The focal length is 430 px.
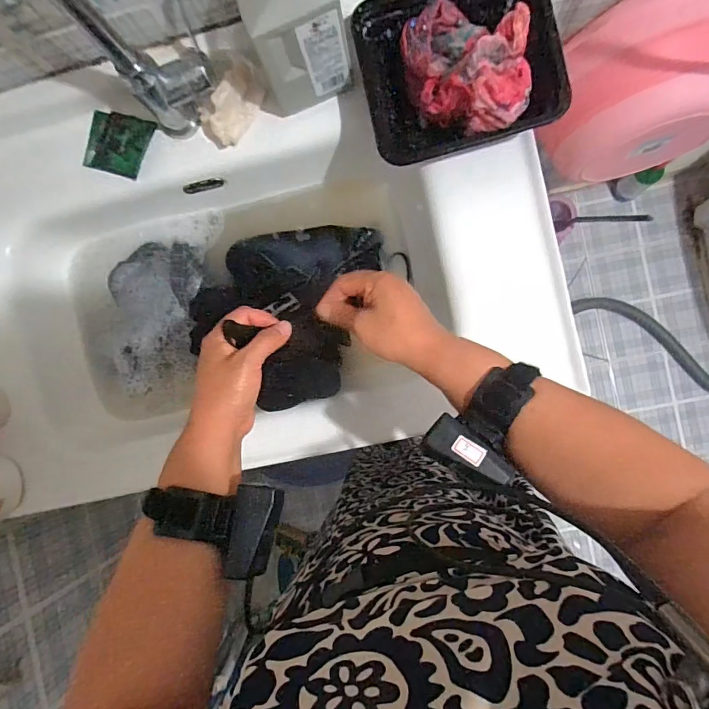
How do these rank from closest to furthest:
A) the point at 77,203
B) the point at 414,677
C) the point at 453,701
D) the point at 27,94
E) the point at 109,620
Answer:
the point at 453,701 → the point at 414,677 → the point at 109,620 → the point at 27,94 → the point at 77,203

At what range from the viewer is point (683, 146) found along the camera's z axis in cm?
75.7

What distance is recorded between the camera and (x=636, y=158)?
30.57 inches

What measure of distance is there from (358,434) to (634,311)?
1069 mm

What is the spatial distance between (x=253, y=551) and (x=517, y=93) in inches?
18.71

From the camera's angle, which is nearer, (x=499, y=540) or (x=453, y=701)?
(x=453, y=701)

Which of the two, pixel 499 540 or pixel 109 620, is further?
pixel 499 540

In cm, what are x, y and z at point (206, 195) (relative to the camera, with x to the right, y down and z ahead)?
(-20.1, -21.5, 61.3)

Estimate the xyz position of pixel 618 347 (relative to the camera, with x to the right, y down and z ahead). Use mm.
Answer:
(755, -17, 1217)

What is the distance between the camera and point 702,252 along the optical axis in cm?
118.9

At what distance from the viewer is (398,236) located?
609mm

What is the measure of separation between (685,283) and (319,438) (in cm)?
126.0

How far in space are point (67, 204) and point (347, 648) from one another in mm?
633

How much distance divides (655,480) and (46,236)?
0.731m

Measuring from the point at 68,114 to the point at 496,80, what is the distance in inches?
19.55

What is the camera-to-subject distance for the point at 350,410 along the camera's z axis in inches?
20.28

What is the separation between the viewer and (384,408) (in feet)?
1.685

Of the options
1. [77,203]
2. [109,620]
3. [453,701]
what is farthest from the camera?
[77,203]

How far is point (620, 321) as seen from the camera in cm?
121.4

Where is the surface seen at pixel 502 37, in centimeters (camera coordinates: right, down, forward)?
(13.6, -28.7, 41.2)

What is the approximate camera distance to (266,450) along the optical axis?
47.4 centimetres

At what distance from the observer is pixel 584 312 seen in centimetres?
122.0

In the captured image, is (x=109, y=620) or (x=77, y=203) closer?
(x=109, y=620)
